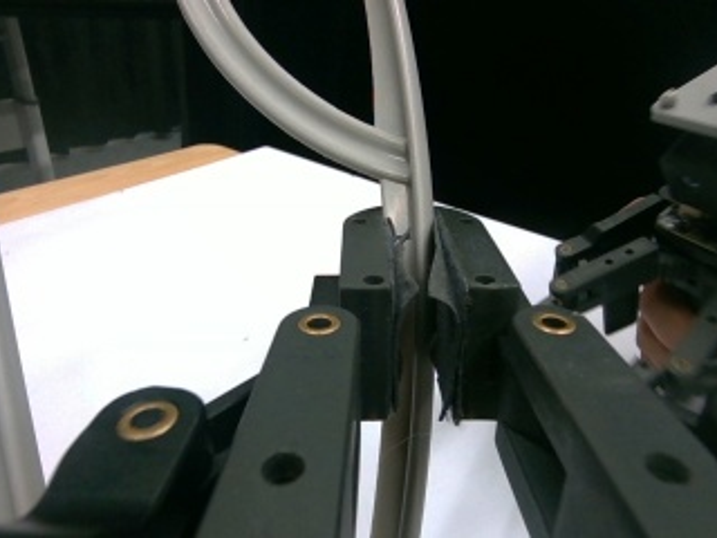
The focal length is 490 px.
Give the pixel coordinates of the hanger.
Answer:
[402, 169]

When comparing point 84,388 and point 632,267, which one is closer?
point 632,267

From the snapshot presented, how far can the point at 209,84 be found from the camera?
1389 millimetres

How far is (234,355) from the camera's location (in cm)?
28.5

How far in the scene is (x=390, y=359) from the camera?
3.34 inches

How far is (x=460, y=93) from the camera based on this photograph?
0.984 meters

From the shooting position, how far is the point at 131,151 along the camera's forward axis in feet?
7.612

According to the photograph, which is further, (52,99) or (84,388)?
(52,99)

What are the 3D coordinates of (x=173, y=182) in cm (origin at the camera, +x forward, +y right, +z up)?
(49.9, -18.8, 8.8)

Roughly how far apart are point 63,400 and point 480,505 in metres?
0.206

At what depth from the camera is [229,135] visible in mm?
1458

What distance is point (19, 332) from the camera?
28.0 cm

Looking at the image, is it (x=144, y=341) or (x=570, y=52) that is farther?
(x=570, y=52)

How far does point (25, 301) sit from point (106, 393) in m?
0.105

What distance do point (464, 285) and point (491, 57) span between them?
95.2cm

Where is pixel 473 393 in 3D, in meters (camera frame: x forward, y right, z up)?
(0.087, 0.021, -0.022)

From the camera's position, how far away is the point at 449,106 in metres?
1.013

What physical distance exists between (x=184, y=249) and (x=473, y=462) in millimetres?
265
